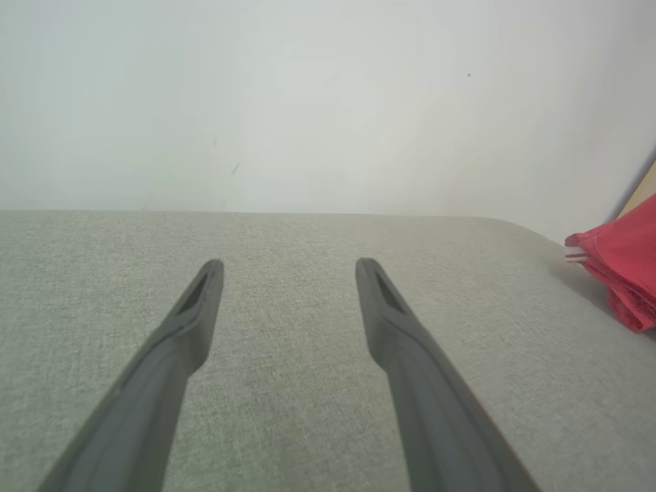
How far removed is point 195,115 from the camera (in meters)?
0.418

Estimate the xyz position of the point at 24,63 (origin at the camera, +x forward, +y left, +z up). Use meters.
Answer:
(0.302, 0.314, 0.192)

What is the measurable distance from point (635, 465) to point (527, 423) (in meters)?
0.062

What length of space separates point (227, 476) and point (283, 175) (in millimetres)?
464

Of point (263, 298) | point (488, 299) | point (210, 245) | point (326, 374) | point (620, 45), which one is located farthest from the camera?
point (620, 45)

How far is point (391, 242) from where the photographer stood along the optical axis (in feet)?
1.172

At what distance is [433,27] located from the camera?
1.750 ft

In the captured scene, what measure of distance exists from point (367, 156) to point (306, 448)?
526mm

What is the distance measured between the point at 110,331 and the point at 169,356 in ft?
0.327

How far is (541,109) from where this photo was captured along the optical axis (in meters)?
0.754

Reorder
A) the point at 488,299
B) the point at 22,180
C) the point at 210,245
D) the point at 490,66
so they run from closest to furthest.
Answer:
1. the point at 210,245
2. the point at 488,299
3. the point at 22,180
4. the point at 490,66

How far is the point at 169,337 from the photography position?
7.3cm

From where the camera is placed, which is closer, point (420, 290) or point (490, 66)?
point (420, 290)

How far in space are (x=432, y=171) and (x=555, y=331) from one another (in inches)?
18.47

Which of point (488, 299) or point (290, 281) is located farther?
point (488, 299)

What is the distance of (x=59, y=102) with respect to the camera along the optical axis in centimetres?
33.3

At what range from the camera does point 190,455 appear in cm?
10.9

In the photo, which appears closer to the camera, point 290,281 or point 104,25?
point 290,281

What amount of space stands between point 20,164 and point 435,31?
23.83 inches

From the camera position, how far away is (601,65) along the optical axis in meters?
0.772

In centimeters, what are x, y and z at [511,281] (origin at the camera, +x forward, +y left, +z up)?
(34.4, -17.8, -3.5)

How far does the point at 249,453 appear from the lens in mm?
117

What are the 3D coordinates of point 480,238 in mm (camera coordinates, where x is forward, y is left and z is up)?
(462, -198, 10)
